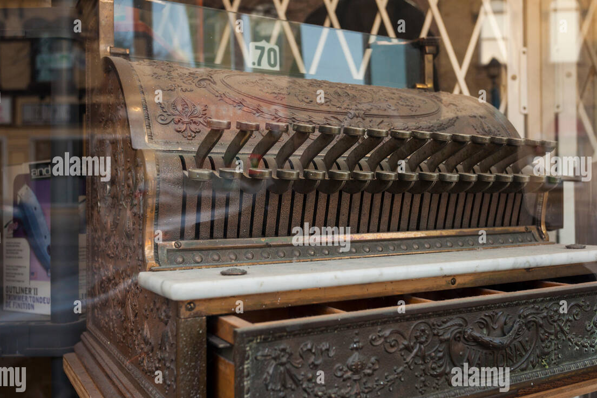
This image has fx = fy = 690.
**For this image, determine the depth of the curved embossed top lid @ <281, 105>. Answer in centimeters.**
70.8 cm

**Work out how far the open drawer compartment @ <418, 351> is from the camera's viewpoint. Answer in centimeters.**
57.3 cm

